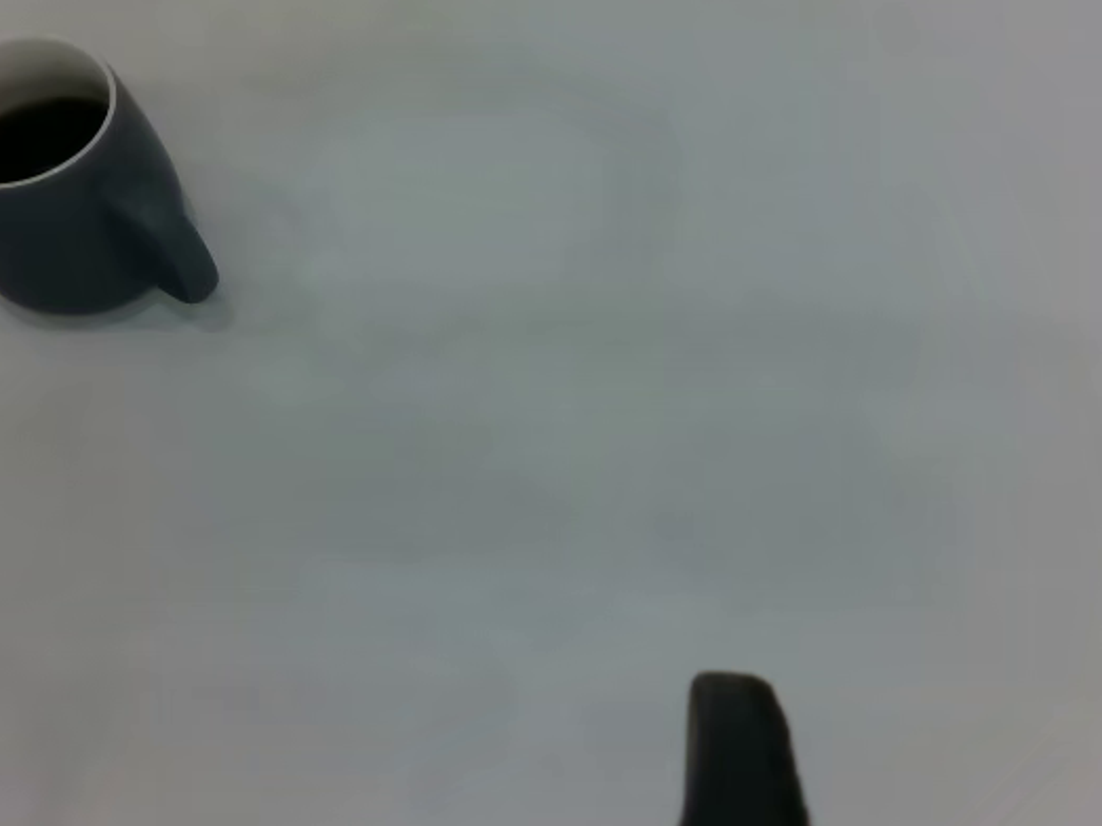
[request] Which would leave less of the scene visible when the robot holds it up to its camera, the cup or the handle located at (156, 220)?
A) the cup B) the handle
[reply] A)
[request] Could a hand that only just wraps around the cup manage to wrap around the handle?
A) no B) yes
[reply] B)
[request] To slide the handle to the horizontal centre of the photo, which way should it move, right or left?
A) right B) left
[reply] A)
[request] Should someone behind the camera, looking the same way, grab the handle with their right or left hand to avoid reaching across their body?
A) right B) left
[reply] B)
